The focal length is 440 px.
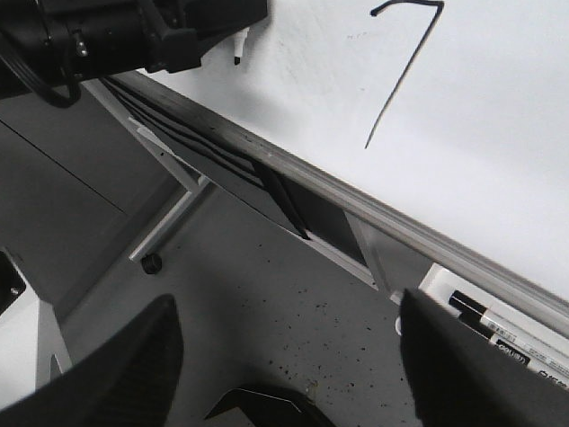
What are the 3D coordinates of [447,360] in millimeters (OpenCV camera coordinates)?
(30, 27, 83)

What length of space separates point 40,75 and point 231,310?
3.457ft

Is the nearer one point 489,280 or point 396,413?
point 489,280

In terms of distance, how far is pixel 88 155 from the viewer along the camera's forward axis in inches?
45.25

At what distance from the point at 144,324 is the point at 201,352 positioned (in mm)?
1192

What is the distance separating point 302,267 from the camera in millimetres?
1232

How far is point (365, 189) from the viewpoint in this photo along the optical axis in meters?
0.311

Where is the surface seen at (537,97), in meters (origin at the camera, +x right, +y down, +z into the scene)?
(0.126, -0.058, 0.218)

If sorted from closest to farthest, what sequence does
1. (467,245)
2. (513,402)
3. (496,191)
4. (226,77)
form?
(513,402) → (496,191) → (467,245) → (226,77)

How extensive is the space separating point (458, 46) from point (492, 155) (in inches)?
2.42

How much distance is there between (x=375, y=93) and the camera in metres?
0.280

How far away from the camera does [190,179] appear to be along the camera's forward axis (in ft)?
4.444

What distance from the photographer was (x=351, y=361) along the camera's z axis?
107.2cm

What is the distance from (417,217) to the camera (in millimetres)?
289

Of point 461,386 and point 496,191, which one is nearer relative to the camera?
point 461,386

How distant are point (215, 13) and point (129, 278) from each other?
125.0cm

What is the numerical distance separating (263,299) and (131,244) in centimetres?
49.8

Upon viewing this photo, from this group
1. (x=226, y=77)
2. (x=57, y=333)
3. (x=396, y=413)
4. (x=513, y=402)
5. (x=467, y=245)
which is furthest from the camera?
(x=396, y=413)

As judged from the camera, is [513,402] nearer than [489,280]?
Yes

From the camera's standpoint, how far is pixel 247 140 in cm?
37.7

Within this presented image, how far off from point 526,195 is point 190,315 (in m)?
1.160

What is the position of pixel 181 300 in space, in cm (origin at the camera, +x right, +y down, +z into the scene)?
(-30.5, 25.7, 131.2)

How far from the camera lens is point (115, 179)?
1.245 m
